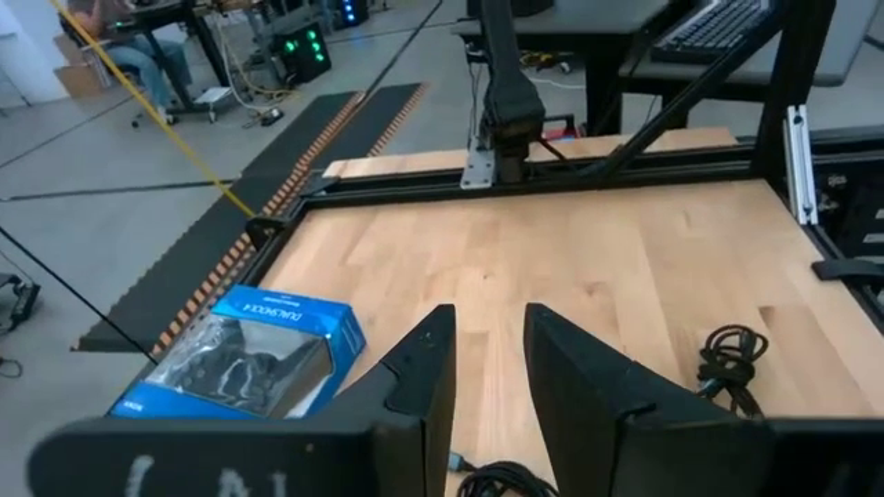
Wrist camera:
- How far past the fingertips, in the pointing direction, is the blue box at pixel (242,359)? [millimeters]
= 290
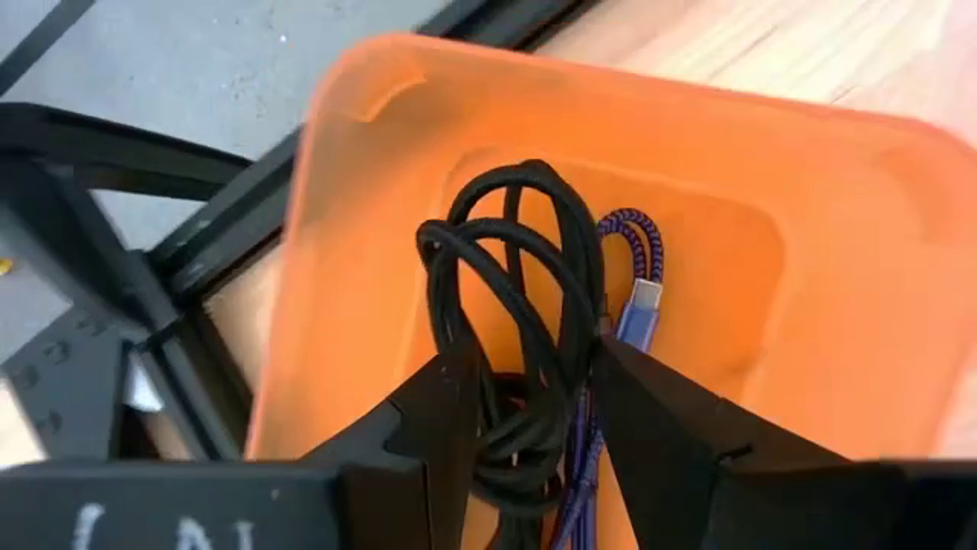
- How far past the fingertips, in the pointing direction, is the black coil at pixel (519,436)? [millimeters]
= 7
